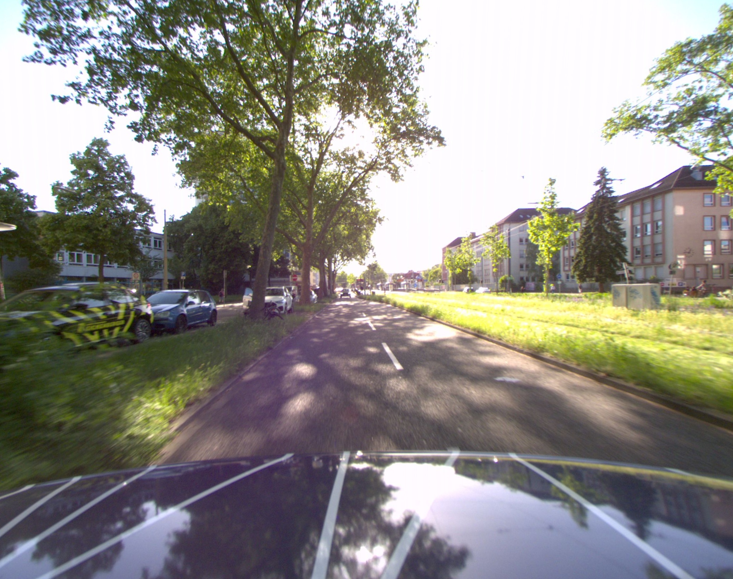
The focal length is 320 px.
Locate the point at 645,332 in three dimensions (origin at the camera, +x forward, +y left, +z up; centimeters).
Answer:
(947, -766, -121)

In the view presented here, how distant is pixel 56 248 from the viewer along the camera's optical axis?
23.1 meters

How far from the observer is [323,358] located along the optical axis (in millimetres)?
7690

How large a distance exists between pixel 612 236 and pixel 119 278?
76.9 metres

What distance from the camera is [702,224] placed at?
1843 inches

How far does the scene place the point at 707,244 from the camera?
47.6 meters

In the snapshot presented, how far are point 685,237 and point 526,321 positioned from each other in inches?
1976

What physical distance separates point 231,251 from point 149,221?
1257 centimetres

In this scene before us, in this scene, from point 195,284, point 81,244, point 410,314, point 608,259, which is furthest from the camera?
point 195,284

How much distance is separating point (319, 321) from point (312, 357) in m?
8.81

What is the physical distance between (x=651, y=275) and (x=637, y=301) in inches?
1840

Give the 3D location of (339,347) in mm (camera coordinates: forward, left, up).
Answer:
(9138, 818, -1661)

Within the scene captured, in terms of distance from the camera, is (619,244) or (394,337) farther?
(619,244)

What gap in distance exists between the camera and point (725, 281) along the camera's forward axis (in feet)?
154

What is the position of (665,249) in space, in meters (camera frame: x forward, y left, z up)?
(47.56, -41.08, 5.53)

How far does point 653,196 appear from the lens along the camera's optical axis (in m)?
49.2

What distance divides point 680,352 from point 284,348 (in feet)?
29.9

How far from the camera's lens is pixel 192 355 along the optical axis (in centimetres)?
646

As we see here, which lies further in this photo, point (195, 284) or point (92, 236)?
point (195, 284)

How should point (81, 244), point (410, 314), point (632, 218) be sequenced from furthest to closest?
point (632, 218), point (81, 244), point (410, 314)

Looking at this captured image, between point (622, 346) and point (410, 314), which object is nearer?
point (622, 346)

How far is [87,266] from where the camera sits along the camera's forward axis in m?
43.3

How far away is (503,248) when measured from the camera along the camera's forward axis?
112ft
